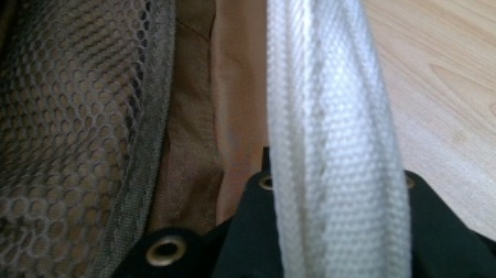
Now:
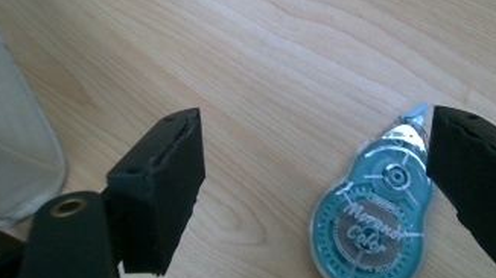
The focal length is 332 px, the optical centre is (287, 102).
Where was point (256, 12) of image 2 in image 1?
out of view
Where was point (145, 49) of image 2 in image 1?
out of view
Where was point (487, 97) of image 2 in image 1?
out of view
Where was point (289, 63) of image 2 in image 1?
out of view
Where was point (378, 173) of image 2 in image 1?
out of view
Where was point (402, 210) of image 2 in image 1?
out of view
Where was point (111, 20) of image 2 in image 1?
out of view
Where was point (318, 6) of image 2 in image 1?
out of view
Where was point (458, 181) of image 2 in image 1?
on the gripper
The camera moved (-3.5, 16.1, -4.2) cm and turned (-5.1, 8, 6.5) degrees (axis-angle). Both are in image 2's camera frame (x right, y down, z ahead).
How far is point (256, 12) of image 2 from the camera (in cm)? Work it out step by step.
Same point in image 1: out of view, so can't triangulate
Depth: about 19.5 cm
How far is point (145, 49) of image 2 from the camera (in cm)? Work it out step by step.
Same point in image 1: out of view, so can't triangulate
Depth: about 18.8 cm
